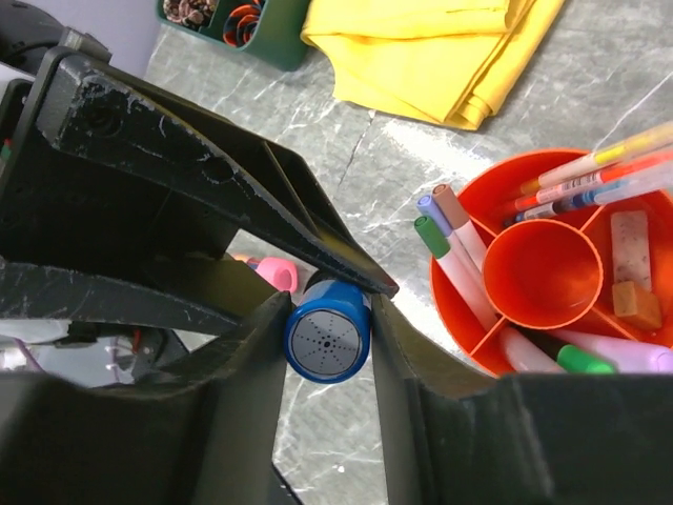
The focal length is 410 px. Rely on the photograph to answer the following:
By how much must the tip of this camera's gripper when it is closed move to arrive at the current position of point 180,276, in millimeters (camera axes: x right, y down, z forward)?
(-57, -9, 7)

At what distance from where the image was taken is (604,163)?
223 millimetres

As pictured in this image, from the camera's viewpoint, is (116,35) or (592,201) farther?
(116,35)

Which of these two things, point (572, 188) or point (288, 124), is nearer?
point (572, 188)

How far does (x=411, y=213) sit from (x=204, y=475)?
36.4 centimetres

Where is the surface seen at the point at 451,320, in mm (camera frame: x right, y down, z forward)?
(75, 49, 290)

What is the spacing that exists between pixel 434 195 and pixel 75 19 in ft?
2.361

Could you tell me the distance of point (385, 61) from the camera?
1.370ft

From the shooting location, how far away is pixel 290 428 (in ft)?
1.594

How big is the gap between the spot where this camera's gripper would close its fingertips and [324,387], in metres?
0.340

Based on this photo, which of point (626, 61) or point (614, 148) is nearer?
point (614, 148)

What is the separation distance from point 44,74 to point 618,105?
36.1cm

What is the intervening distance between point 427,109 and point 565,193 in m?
0.164

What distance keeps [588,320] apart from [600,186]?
3.12 inches

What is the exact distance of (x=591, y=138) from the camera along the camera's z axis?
32.3cm

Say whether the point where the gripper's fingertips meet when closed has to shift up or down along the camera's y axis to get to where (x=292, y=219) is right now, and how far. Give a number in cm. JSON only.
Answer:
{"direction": "up", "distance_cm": 2.9}

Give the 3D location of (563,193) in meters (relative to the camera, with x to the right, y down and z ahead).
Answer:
(0.137, -0.036, 0.257)

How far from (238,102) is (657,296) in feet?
1.724

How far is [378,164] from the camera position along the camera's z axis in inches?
17.20

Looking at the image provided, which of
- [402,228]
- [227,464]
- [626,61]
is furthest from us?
[402,228]

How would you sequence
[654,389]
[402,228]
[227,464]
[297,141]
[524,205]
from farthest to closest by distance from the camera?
[297,141] → [402,228] → [524,205] → [227,464] → [654,389]

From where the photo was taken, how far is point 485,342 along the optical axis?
276mm

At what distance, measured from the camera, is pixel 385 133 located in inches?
17.07

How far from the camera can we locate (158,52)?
0.710 metres

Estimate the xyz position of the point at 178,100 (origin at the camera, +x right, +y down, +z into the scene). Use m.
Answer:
(-0.052, -0.047, 0.128)

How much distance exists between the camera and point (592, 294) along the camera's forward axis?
29.0cm

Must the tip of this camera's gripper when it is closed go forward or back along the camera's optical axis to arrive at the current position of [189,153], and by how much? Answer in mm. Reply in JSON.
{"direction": "back", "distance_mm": 28}
